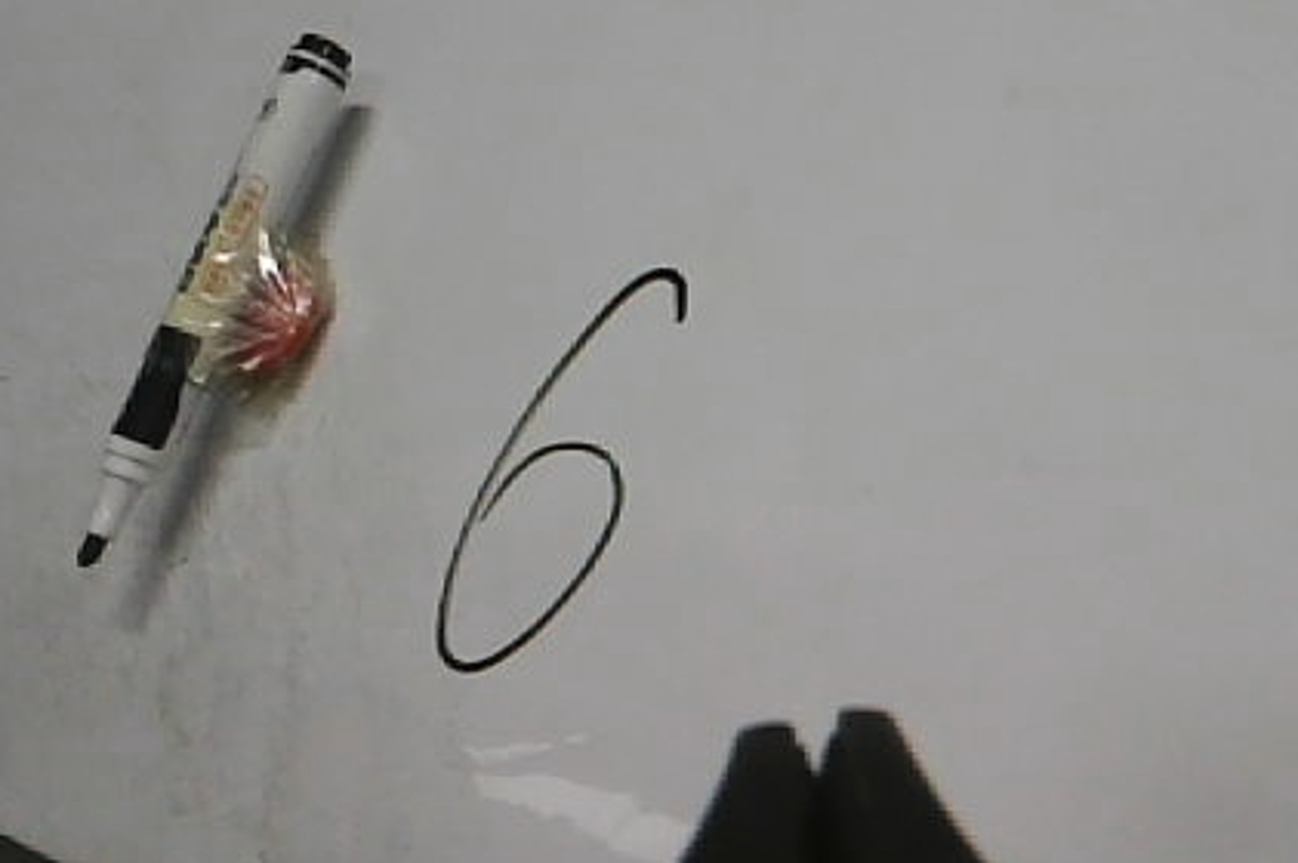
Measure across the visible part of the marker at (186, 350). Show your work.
Real size ~ 14.1 cm
Edge pixels: (83, 566), (333, 43)
Size in pixels = sqrt((333 - 83)**2 + (566 - 43)**2) = 580 px
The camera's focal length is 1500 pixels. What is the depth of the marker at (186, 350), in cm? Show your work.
Distance = focal length * real size / size in pixels = 1500 * 14.1 / 580 = 36.5 cm
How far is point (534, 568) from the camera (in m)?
0.320
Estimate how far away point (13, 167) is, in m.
0.471
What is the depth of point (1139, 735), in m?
0.248
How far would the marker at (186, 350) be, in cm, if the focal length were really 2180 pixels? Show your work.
Distance = focal length * real size / size in pixels = 2180 * 14.1 / 580 = 53.0 cm
